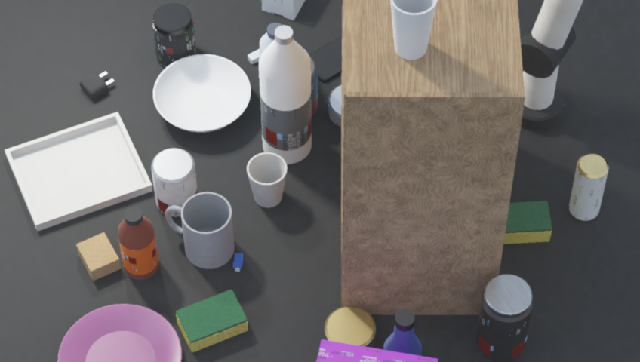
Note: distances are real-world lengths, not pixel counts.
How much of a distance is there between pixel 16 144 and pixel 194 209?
0.391 metres

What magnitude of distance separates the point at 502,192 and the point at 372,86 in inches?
12.18

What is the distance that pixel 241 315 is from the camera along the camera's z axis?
2.933 meters

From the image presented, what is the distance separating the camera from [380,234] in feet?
9.113

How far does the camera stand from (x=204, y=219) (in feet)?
10.005

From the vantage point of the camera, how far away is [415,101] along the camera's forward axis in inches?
98.51

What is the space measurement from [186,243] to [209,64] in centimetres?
40.9

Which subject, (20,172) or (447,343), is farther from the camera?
(20,172)

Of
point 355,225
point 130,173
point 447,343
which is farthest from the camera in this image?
point 130,173

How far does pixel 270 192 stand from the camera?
3.056 metres

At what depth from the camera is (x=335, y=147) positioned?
318.0cm

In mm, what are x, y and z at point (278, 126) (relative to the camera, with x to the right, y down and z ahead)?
(-71, -95, 3070)

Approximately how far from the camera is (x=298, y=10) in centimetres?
336.3

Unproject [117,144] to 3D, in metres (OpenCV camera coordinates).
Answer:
(-0.364, -0.066, 3.181)

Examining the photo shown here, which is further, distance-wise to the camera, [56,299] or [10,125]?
[10,125]

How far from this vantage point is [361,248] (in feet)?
9.224

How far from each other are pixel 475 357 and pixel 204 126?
0.668 metres
